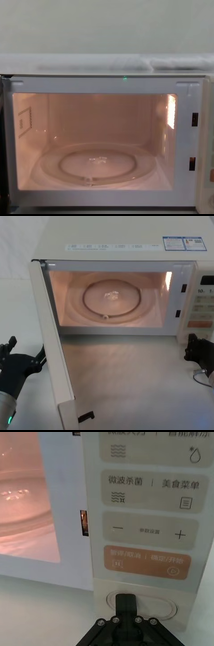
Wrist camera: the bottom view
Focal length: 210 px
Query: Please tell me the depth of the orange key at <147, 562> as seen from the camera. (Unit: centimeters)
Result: 14.6 cm.
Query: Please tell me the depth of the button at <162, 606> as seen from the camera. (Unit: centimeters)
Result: 16.6 cm.
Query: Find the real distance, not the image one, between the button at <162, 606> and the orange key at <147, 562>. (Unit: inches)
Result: 1.8 in.
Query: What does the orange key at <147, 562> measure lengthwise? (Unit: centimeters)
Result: 5.9 cm.
